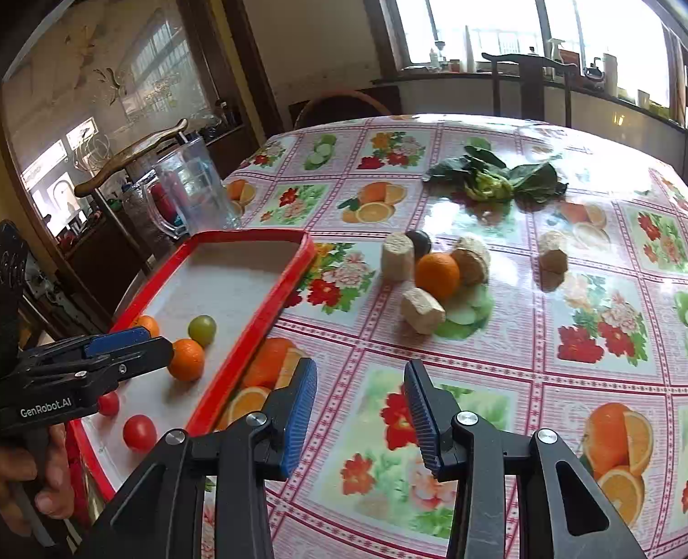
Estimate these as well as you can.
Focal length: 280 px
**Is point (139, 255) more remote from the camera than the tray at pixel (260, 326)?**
Yes.

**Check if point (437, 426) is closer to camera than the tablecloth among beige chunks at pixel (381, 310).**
Yes.

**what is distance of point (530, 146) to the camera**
30.8 cm.

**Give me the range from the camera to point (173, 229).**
36.1 cm.

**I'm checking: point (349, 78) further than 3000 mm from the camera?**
No.

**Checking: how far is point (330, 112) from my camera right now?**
156.0 cm.

